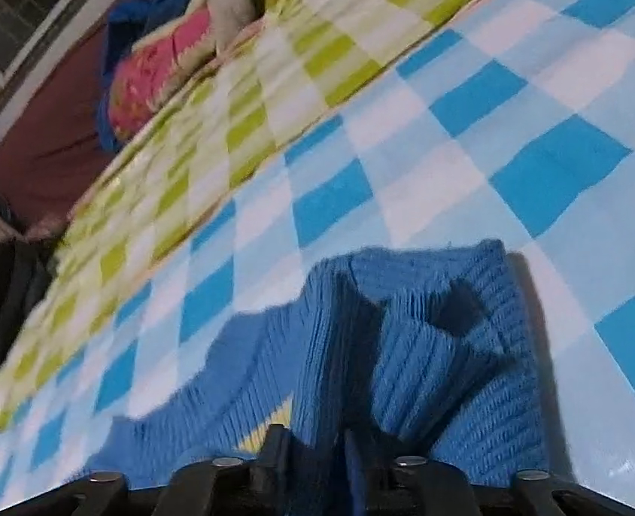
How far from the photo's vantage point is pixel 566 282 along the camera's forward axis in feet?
0.598

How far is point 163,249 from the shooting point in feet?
1.703

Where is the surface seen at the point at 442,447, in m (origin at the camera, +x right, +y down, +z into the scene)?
(0.032, 0.049, 0.137)

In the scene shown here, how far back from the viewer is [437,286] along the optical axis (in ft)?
0.582

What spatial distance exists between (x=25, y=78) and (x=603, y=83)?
7.520 ft

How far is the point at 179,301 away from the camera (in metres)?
0.418

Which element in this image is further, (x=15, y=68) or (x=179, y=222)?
(x=15, y=68)

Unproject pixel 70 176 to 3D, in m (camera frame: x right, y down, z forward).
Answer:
(-0.977, -0.337, 2.069)

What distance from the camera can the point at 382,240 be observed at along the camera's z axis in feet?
0.932

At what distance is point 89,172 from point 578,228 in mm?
2129

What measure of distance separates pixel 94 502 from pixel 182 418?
22.3 cm

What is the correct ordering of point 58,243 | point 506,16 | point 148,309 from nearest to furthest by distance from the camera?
point 506,16
point 148,309
point 58,243

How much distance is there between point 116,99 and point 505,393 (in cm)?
181.9

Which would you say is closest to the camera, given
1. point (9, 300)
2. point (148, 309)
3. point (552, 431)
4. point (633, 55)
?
point (552, 431)

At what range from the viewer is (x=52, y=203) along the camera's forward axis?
2133 millimetres

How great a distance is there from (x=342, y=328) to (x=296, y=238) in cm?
21.5

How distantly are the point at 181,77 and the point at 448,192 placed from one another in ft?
4.610

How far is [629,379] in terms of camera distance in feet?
0.464

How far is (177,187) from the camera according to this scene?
0.597 metres

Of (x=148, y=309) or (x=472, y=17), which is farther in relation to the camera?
(x=148, y=309)

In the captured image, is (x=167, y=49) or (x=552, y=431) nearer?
(x=552, y=431)

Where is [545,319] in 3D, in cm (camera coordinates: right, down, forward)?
(7.8, 2.0, 17.9)

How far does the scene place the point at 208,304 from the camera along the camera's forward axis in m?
0.378
